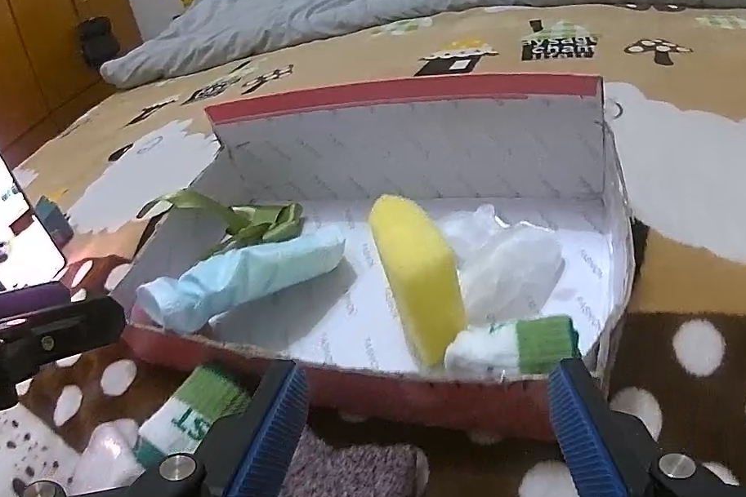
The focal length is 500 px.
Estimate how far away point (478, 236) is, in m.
0.275
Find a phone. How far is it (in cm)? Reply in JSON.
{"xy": [28, 252], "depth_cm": 38.1}
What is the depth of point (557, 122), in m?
0.273
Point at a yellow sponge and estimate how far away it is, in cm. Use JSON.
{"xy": [418, 259], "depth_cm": 20.0}
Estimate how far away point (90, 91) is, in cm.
210.2
